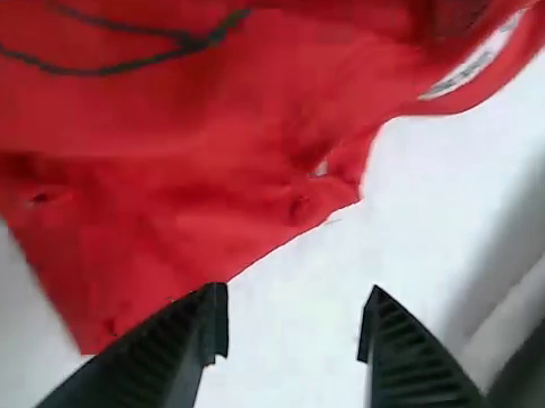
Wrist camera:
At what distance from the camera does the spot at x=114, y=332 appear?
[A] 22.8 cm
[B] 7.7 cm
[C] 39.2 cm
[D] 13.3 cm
A
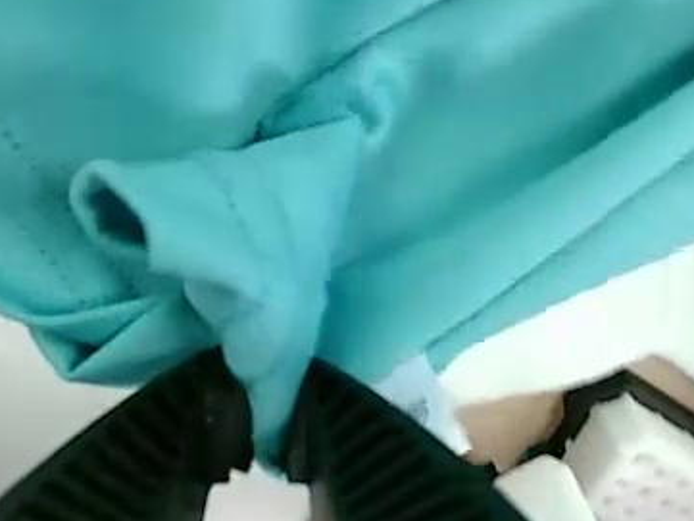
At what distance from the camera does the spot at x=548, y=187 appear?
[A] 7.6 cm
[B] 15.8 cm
B
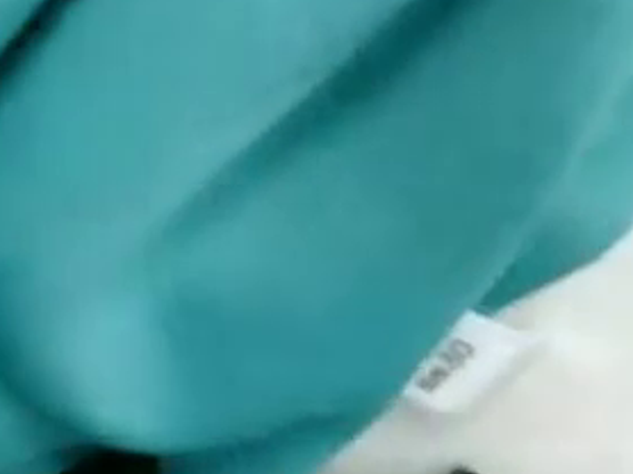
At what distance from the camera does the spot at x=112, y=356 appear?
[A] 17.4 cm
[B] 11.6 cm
B
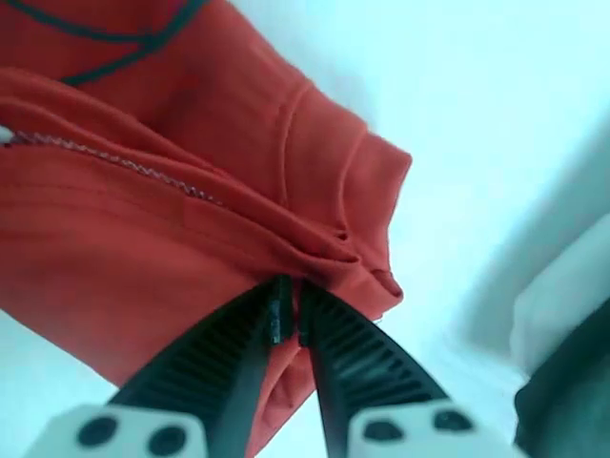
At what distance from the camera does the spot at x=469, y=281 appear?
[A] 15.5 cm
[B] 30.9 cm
A
